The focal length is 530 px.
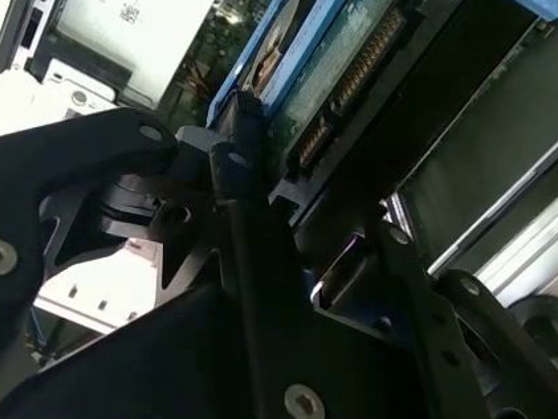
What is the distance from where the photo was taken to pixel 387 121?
0.123m

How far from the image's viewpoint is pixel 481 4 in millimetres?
109

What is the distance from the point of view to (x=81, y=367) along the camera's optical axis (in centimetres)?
6.3

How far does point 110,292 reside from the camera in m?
0.652

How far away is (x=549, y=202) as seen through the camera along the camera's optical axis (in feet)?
1.178

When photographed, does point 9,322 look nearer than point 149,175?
Yes

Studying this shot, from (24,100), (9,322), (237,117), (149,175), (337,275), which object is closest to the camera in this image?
(9,322)

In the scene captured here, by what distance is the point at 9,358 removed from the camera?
0.067 m

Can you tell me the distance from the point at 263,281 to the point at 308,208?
0.175ft

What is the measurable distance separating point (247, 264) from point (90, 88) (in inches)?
10.79

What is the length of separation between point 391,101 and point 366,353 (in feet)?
0.195

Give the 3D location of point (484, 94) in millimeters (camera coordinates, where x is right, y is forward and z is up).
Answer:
(189, 487, 106)

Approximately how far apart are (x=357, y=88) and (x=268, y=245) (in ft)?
0.163

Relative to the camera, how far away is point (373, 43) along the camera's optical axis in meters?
0.118

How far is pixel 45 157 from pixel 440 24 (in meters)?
0.084

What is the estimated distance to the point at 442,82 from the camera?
11.8 cm

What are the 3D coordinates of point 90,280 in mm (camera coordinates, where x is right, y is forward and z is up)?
(-231, 640, -87)

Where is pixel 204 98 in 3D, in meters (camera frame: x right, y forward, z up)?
(-0.060, 0.418, 0.089)

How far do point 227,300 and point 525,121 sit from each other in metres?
0.377

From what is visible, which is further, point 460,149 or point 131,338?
point 460,149

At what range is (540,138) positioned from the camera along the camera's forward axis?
0.365m

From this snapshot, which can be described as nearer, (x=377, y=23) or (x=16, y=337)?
(x=16, y=337)

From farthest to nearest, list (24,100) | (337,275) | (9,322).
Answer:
1. (24,100)
2. (337,275)
3. (9,322)
